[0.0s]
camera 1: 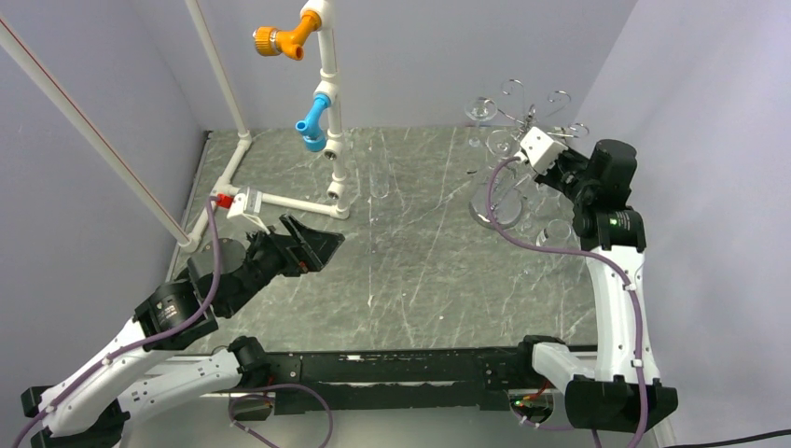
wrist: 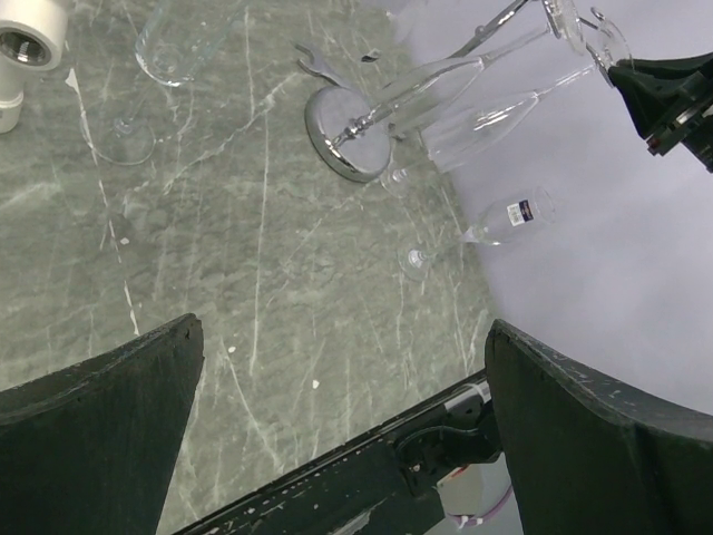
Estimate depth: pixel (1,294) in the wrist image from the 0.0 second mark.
36.6 centimetres
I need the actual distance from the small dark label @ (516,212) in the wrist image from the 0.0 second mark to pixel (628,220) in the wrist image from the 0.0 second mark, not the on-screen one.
27.1 centimetres
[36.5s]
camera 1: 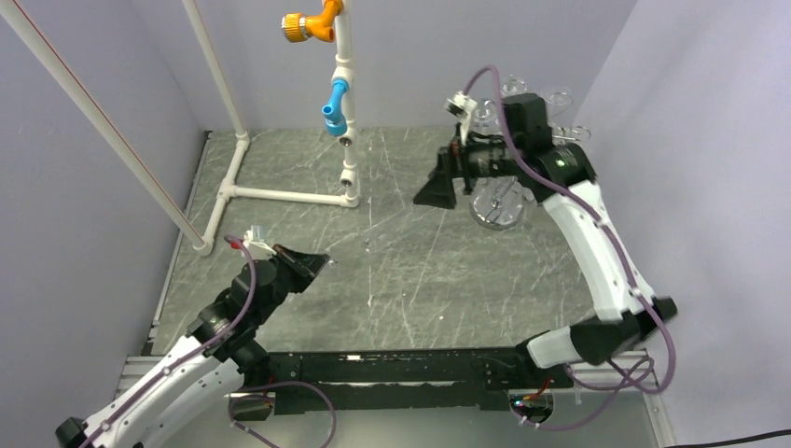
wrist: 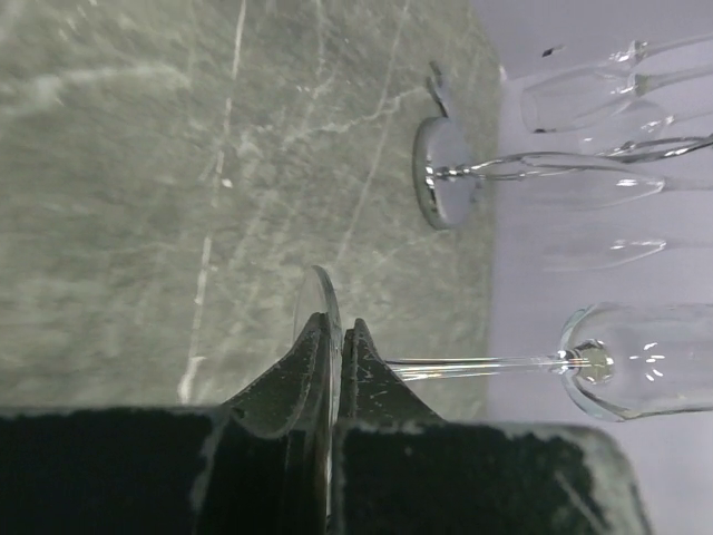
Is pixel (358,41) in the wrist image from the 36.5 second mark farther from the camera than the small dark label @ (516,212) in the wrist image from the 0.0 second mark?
No
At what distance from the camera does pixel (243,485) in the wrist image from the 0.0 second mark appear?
44.5 centimetres
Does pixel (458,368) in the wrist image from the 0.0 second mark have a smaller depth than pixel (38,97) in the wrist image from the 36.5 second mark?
No
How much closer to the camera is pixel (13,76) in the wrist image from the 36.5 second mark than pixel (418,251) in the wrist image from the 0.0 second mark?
50.7 centimetres
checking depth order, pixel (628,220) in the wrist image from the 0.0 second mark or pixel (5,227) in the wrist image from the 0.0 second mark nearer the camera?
Pixel (5,227) in the wrist image from the 0.0 second mark
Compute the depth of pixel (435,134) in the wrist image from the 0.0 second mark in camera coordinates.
67.5 centimetres
